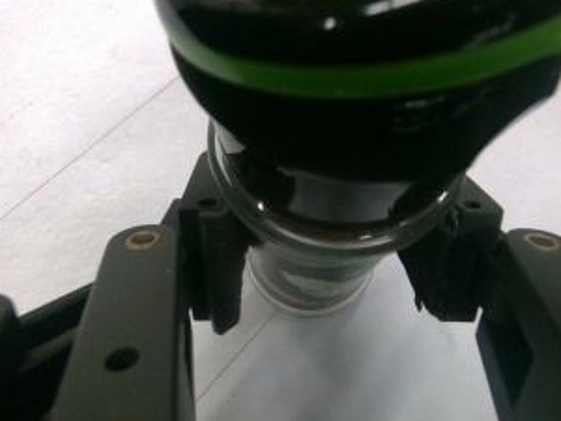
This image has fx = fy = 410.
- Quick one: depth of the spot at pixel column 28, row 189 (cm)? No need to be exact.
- 15 cm
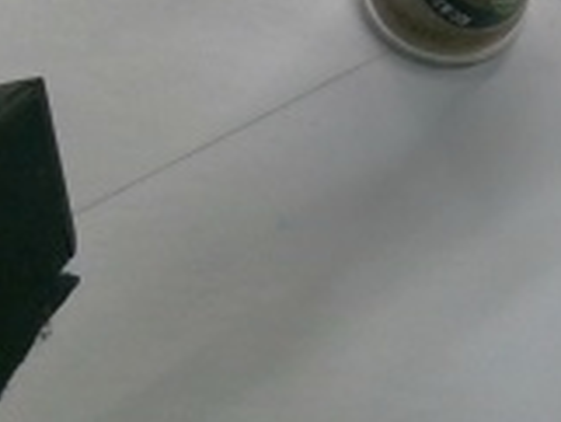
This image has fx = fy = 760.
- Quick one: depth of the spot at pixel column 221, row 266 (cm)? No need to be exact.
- 16 cm
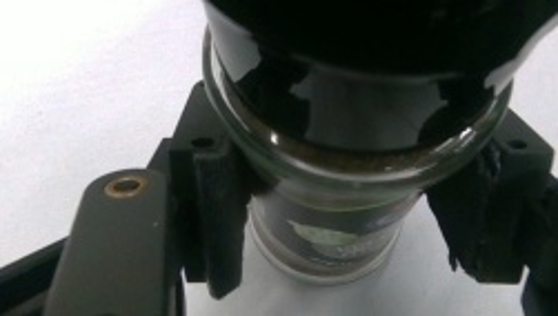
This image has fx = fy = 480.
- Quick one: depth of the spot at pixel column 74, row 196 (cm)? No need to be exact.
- 14 cm
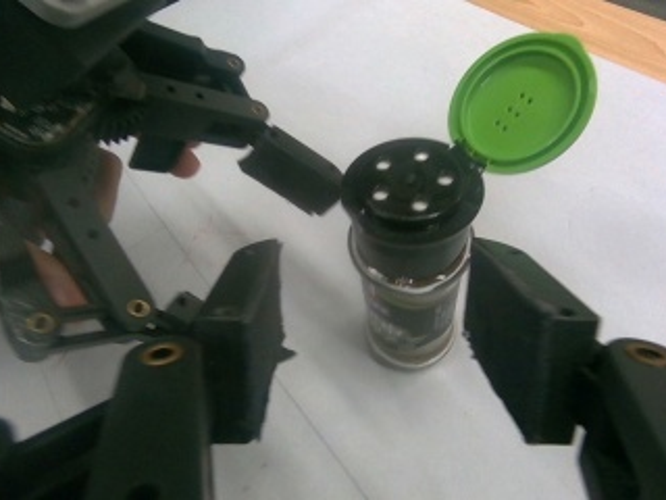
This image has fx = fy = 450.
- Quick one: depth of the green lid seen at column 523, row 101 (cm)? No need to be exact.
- 13 cm
